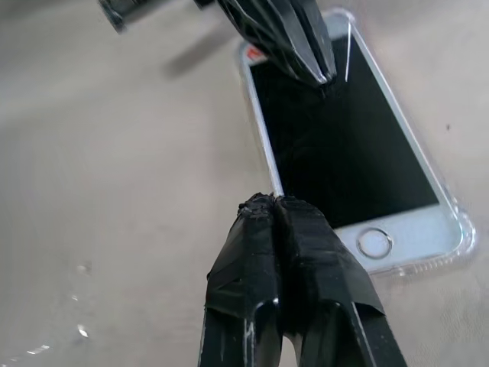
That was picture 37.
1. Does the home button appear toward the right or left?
Right.
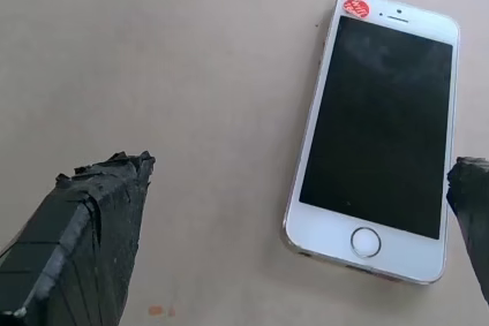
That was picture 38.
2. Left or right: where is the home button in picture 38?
Right.
